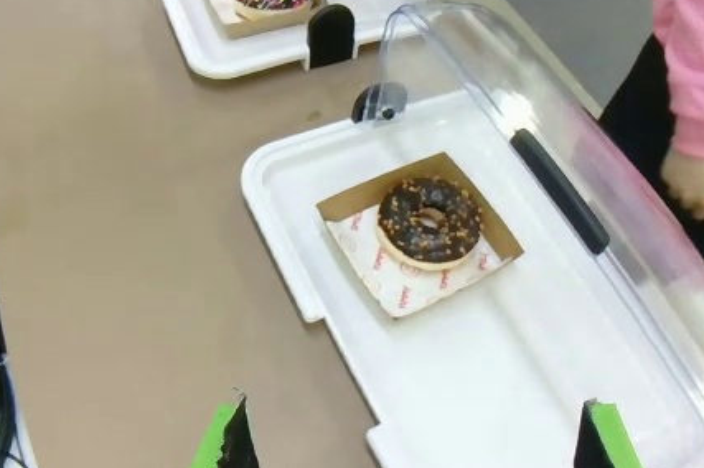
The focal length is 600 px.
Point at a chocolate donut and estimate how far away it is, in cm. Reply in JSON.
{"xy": [429, 221], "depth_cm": 52.5}
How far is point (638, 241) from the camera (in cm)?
35.4
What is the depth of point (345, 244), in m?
0.52
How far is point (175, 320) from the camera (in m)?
0.47
